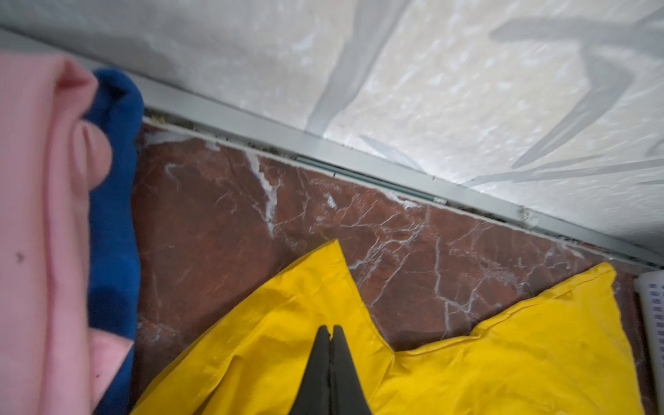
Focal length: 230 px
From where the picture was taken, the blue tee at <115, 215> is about 13.1 cm away.
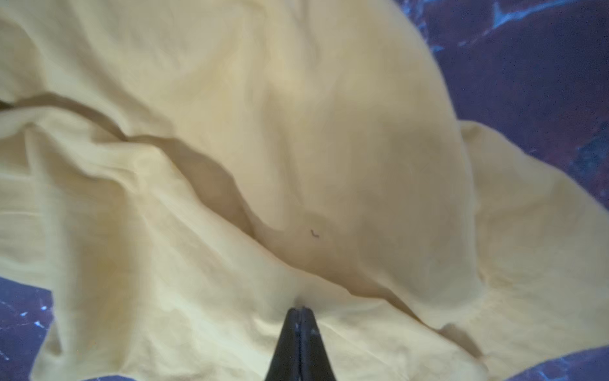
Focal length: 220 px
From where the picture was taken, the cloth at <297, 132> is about 9.6 cm away.
